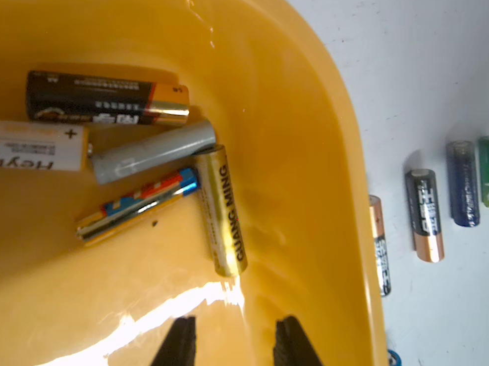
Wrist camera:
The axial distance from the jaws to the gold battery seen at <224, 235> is 0.04 m.
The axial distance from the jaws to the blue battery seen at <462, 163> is 0.10 m.
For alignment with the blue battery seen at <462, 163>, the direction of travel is right.
